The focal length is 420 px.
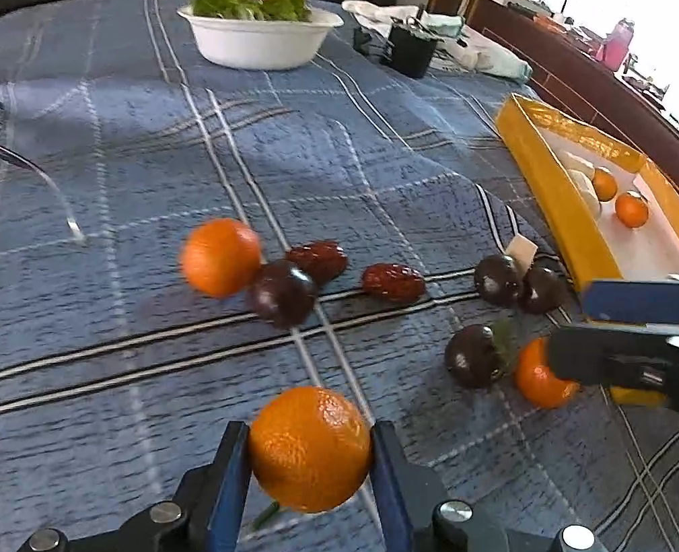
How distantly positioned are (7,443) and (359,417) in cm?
13.1

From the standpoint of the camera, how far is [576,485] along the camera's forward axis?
154 mm

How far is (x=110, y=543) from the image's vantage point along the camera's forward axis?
6.0cm

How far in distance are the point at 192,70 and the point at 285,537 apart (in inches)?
14.09

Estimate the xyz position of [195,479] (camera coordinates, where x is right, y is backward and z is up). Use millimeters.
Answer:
(-33, -84, -47)

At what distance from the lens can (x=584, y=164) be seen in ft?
1.092

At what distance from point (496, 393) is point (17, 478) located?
0.683 feet

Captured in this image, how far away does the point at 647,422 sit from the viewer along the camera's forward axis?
0.195 metres

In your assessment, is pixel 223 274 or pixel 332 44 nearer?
pixel 223 274

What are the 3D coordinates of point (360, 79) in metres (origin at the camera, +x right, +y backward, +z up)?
(0.023, -0.376, 0.195)

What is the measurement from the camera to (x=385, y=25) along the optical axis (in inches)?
20.46

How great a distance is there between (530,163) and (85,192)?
0.331m

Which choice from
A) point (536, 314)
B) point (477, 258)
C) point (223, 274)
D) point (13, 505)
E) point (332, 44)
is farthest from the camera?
point (332, 44)

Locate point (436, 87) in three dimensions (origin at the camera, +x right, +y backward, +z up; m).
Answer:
(0.111, -0.426, 0.214)

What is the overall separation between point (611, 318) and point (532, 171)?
196mm

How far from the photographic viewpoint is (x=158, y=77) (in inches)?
11.87

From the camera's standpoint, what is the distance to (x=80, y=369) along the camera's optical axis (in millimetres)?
137

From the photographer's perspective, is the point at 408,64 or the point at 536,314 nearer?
the point at 536,314

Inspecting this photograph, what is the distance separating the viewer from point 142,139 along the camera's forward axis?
24.4 centimetres

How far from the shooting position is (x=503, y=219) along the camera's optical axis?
25.9cm

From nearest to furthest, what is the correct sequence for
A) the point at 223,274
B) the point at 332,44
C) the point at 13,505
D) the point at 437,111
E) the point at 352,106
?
the point at 13,505 → the point at 223,274 → the point at 352,106 → the point at 437,111 → the point at 332,44

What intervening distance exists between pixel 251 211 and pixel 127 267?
74 millimetres

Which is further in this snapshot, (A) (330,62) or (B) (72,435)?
(A) (330,62)
